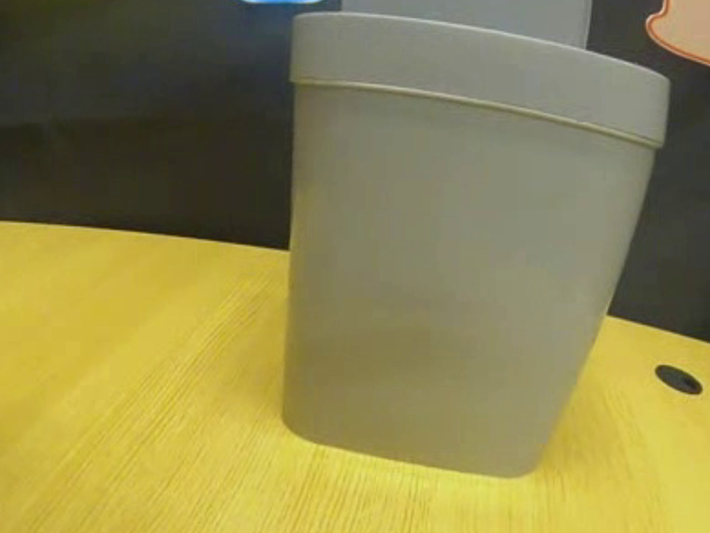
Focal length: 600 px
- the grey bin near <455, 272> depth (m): 0.293
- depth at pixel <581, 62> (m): 0.243
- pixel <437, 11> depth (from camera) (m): 0.435
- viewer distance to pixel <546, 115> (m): 0.255
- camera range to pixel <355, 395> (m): 0.327
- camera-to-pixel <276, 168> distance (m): 0.676
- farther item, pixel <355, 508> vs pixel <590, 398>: pixel <590, 398>
